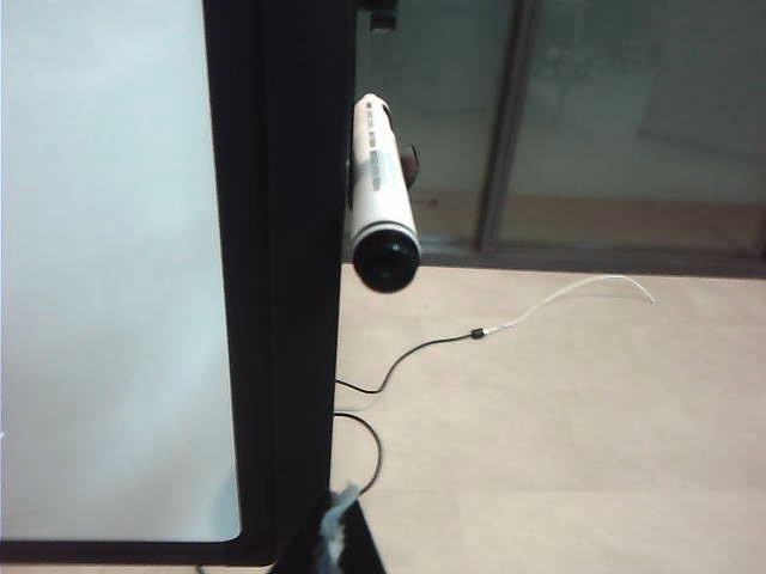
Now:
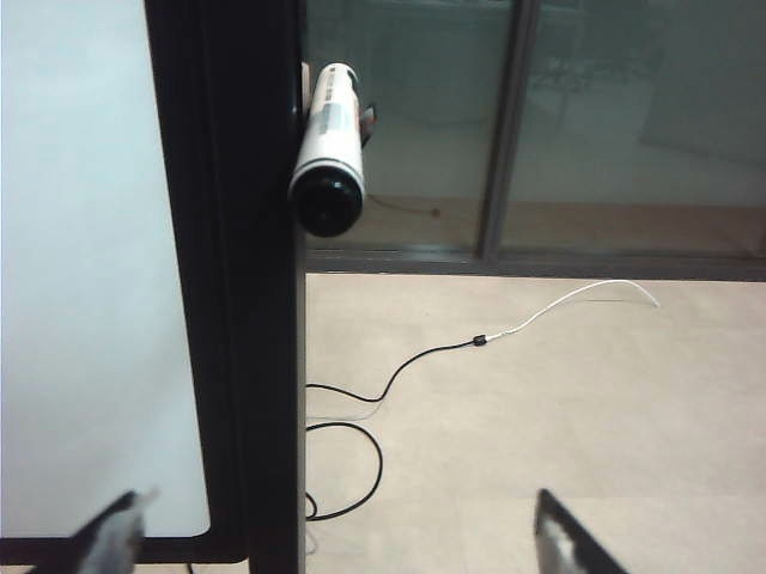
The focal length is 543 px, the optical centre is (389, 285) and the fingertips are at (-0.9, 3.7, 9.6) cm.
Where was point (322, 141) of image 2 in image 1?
[378, 199]
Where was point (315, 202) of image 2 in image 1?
[377, 263]
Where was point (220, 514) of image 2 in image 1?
[252, 520]
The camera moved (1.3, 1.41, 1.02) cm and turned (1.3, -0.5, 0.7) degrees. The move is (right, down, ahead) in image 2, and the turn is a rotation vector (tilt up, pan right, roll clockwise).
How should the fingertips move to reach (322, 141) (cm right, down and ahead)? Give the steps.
Same point in image 1: (378, 199)
Lens distortion: small
With the camera's turn undone = (378, 199) rotated by (-1.3, 0.5, -0.7) degrees = (382, 212)
Parallax in y = 212 - 141 = 71 px
Pixels from centre = 212 - 285 = -73 px
Depth = (focal length * move down - pixels from centre * move ahead) / parallax = (543 * 1.41 - (-73) * 1.02) / 71 = (765.63 - (-74.46)) / 71 = 840.09 / 71 = 11.8 cm
Right of the camera = (x - centre x) * depth / focal length = (322 - 389) * 11.8 / 543 = -1.5 cm
Down from the camera = (y - centre y) * depth / focal length = (141 - 285) * 11.8 / 543 = -3.1 cm
Offset = (right, down, depth) - fingertips = (-1.5, -3.1, 11.8) - (-0.9, 3.7, 9.6) = (-0.6, -6.8, 2.2) cm
Would the fingertips close on that exact spot? no
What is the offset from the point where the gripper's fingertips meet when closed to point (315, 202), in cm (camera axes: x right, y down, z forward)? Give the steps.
Same point in image 1: (377, 263)
Lens distortion: small
With the camera's turn undone = (377, 263) rotated by (-1.3, 0.5, -0.7) degrees = (382, 275)
Parallax in y = 275 - 202 = 73 px
Pixels from centre = 275 - 285 = -10 px
Depth = (focal length * move down - pixels from centre * move ahead) / parallax = (543 * 1.41 - (-10) * 1.02) / 73 = (765.63 - (-10.2)) / 73 = 775.83 / 73 = 10.6 cm
Right of the camera = (x - centre x) * depth / focal length = (315 - 389) * 10.6 / 543 = -1.4 cm
Down from the camera = (y - centre y) * depth / focal length = (202 - 285) * 10.6 / 543 = -1.6 cm
Offset = (right, down, depth) - fingertips = (-1.4, -1.6, 10.6) - (-0.9, 3.7, 9.6) = (-0.5, -5.3, 1.0) cm
Would the fingertips close on that exact spot? no
